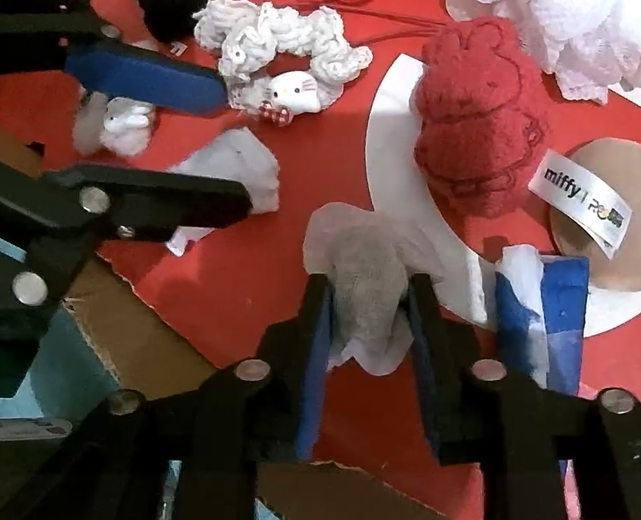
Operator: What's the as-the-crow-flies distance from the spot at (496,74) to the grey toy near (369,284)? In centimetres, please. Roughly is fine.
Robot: Around 7 cm.
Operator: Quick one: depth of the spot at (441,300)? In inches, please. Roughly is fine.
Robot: Around 5 in.
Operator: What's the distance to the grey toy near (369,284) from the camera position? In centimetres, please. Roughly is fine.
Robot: Around 12 cm.
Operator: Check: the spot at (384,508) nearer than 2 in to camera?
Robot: No.
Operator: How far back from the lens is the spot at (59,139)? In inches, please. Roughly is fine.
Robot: Around 7 in.
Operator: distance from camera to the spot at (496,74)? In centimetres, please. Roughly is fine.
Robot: Around 11 cm.
